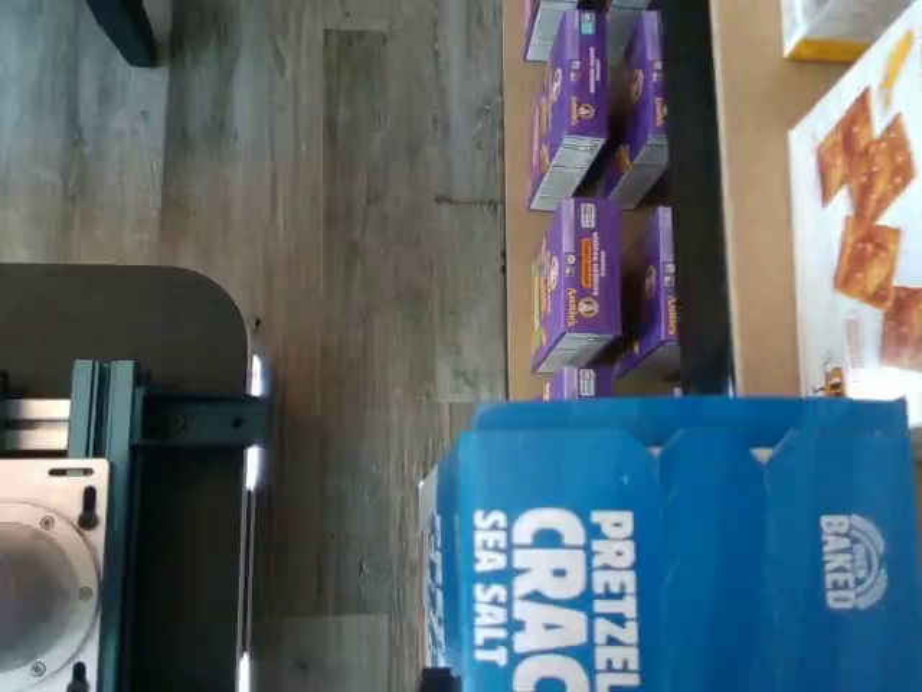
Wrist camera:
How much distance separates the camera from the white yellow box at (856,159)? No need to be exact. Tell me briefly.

About 32 cm.

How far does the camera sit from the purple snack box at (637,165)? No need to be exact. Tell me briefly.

About 94 cm from the camera.

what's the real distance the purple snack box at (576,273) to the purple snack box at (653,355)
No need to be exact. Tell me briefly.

I'd say 13 cm.

